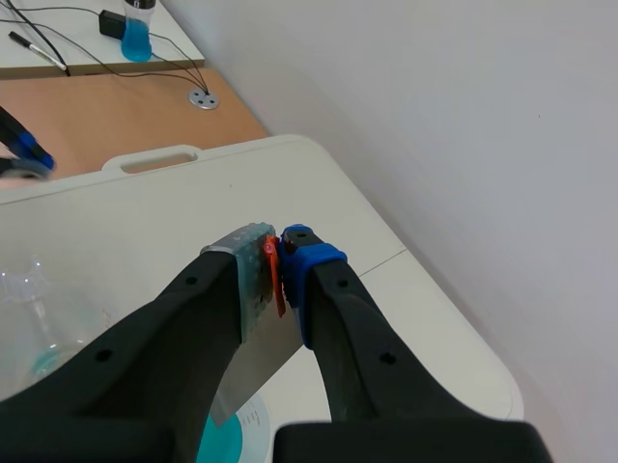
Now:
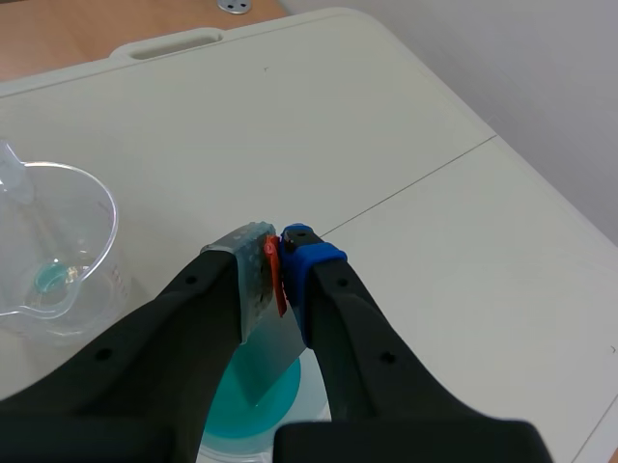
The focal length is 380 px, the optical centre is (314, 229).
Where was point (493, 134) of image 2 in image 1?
[404, 248]
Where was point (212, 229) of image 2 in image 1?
hidden
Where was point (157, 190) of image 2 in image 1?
[137, 288]
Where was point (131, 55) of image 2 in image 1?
[121, 166]
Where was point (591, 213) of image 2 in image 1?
[479, 309]
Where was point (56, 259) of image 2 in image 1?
[52, 346]
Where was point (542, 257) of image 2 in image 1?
[432, 350]
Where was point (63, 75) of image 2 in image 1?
[65, 184]
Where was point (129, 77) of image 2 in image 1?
[120, 188]
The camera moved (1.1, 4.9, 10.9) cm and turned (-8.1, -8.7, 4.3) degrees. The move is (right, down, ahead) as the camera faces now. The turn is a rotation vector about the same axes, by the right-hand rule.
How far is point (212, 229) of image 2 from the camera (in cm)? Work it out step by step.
In image 1: hidden, so can't triangulate
Estimated depth: about 31.3 cm
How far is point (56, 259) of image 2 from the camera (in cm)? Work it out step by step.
In image 1: (52, 346)
Lens distortion: small
With the camera's turn undone = (52, 346) rotated by (8.1, 8.7, -4.3) degrees = (143, 297)
Parallax in x = 143 - 56 = 87 px
Pixels from centre = 143 - 314 = -171 px
Depth = (focal length * move right - pixels from centre * move ahead) / parallax = (380 * 1.1 - (-171) * 10.9) / 87 = (418 - (-1863.9)) / 87 = 2281.9 / 87 = 26.2 cm
